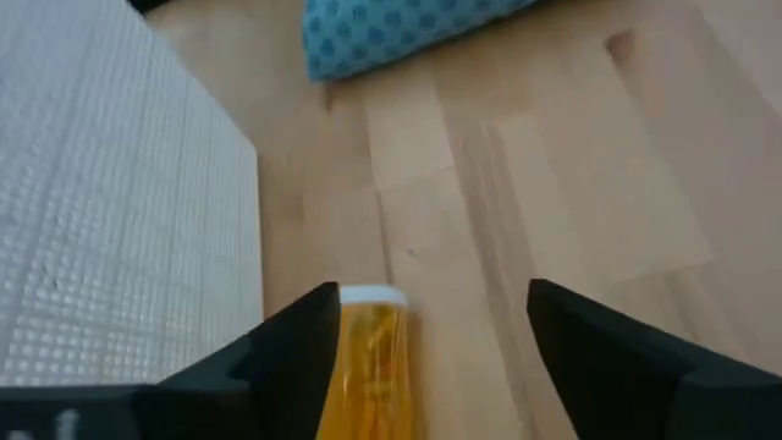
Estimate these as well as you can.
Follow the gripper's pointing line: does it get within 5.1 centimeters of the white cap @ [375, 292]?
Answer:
Yes.
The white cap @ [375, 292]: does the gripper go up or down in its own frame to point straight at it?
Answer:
Down.
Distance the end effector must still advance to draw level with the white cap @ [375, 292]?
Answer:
2.3 inches.
